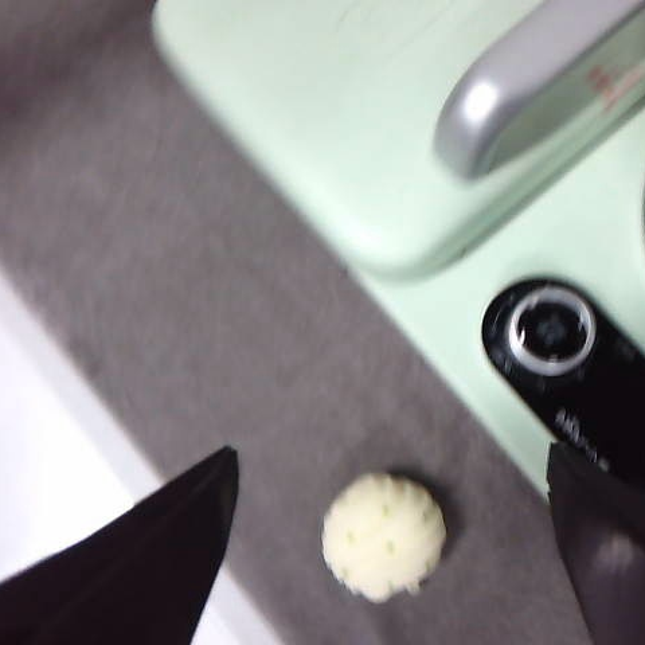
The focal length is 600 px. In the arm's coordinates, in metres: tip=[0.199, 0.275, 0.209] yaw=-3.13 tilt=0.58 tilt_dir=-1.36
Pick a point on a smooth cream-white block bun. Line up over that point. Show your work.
Smooth cream-white block bun: at (383, 530)
Spot straight below the gripper: (438, 450)
Gap right in the image ~ -0.023 m
Gap up in the image ~ -0.034 m
Image right, in the arm's axes = (cos(yaw), sin(yaw)) = (cos(-3.13), sin(-3.13)) = (-1.000, -0.012)
Image up, in the arm's axes = (-sin(yaw), cos(yaw)) = (0.012, -1.000)
Move = gap right * image right + gap up * image up = -0.023 * (-1.000, -0.012) + (-0.034) * (0.012, -1.000) = (0.023, 0.034) m
New position = tip + move = (0.199, 0.275) + (0.023, 0.034) = (0.222, 0.309) m
Length of the move = sqrt(0.023**2 + 0.034**2) = 0.041 m
Lined up before the move (within 0.02 m)? 0.041 >= 0.02, so no
